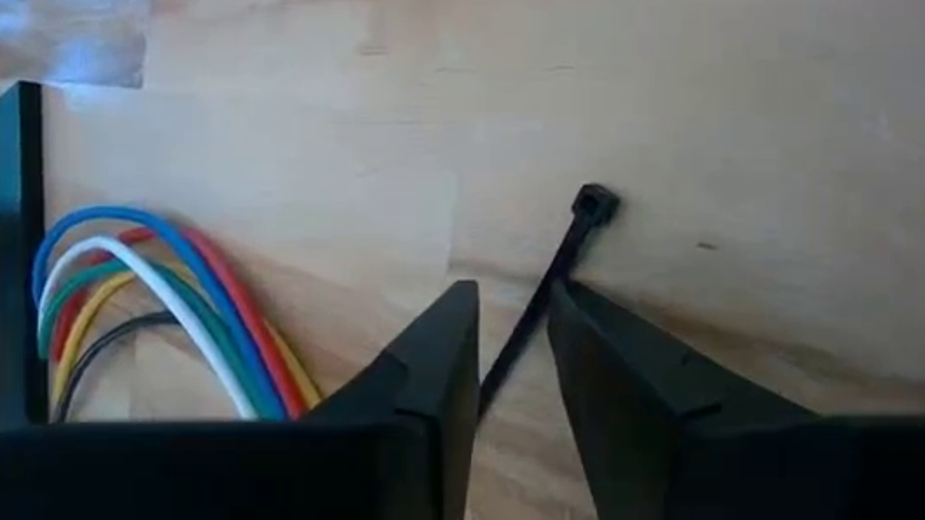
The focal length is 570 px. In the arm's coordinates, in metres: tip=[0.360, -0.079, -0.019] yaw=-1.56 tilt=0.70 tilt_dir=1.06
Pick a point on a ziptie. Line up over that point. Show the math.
Ziptie: pixel (545, 292)
Where the gripper would land: (527, 311)
Offset right in the picture ~ 0.010 m
Offset up in the picture ~ 0.007 m
Picture right, in the arm's axes = (cos(yaw), sin(yaw)) = (cos(-1.56), sin(-1.56)) = (0.011, -1.000)
Picture up, in the arm's axes = (-sin(yaw), cos(yaw)) = (1.000, 0.011)
Move = offset right * picture right + offset up * picture up = 0.010 * (0.011, -1.000) + 0.007 * (1.000, 0.011) = (0.007, -0.010) m
Goal = tip + move = (0.360, -0.079) + (0.007, -0.010) = (0.367, -0.089) m
Length of the move = sqrt(0.007**2 + (-0.010)**2) = 0.012 m
Lined up to begin with (within 0.02 m)? 0.012 < 0.02, so yes
